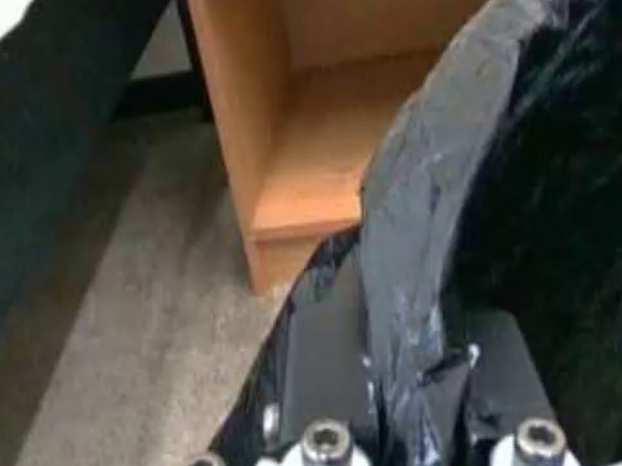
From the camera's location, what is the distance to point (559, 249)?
0.18 m

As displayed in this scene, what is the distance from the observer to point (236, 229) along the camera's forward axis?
81.9 centimetres

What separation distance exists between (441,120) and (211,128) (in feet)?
2.98

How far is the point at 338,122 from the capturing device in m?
0.81

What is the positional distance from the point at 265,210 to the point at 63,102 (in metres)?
0.24

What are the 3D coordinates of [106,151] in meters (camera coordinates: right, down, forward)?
(-0.327, -0.097, 1.024)

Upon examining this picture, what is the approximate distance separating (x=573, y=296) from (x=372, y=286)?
10.4 cm

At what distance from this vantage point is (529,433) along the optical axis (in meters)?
0.09

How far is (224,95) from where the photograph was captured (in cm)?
62.8

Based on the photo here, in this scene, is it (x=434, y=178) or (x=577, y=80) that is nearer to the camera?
(x=434, y=178)

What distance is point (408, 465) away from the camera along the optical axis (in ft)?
0.30

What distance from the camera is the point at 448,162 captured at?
0.12m

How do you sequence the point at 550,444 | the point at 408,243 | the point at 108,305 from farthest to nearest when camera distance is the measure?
the point at 108,305 → the point at 408,243 → the point at 550,444

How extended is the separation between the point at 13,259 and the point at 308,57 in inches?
21.73

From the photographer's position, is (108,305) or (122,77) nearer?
(122,77)

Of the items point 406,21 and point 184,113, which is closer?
point 406,21

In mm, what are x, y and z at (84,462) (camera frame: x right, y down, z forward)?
(-223, 170, 612)

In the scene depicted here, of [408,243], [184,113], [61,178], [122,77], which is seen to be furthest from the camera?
[184,113]

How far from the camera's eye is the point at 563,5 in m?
0.14

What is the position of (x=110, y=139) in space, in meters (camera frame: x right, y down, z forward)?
(-0.328, -0.113, 1.048)

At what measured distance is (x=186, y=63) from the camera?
3.453ft

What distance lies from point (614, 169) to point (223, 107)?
494 millimetres

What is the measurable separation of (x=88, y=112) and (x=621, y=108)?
1.687 feet
